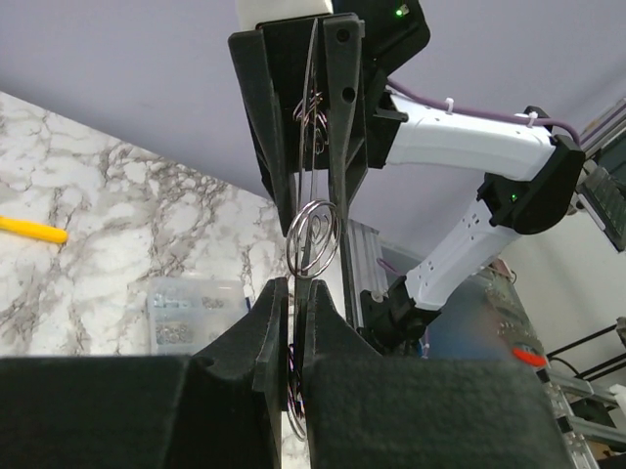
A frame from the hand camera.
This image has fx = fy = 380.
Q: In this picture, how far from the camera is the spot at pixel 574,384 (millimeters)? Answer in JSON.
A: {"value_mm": 927}
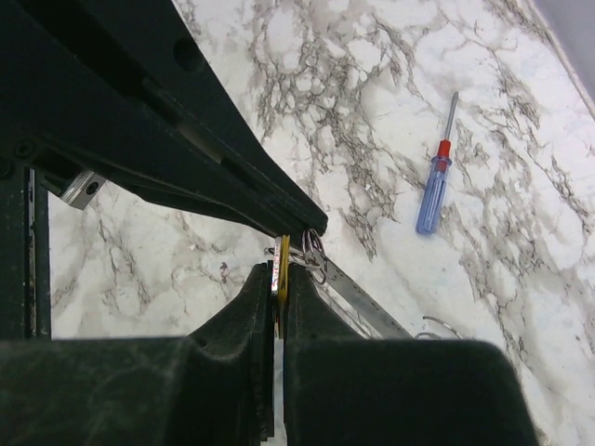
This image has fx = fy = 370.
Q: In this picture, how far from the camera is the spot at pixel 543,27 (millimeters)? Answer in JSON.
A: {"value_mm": 506}
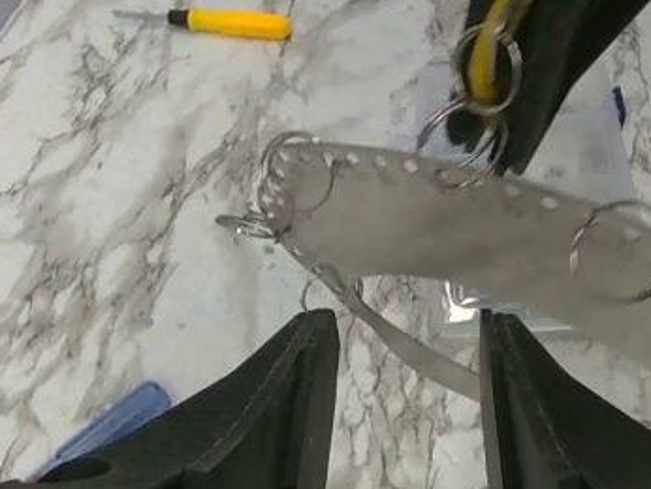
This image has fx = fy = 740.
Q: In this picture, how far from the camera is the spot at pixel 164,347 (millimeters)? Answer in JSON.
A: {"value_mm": 492}
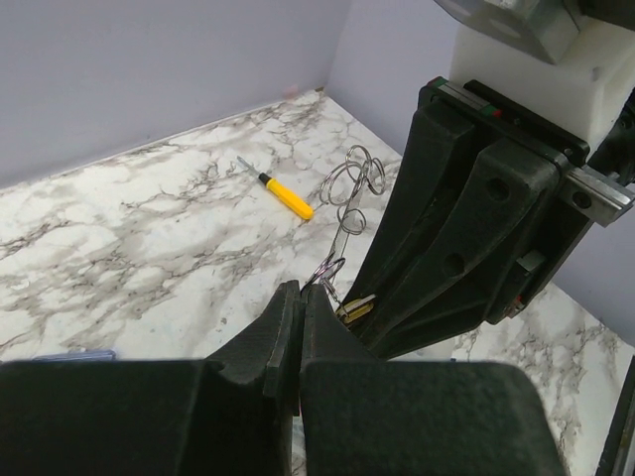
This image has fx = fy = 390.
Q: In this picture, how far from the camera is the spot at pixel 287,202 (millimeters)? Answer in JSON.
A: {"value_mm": 564}
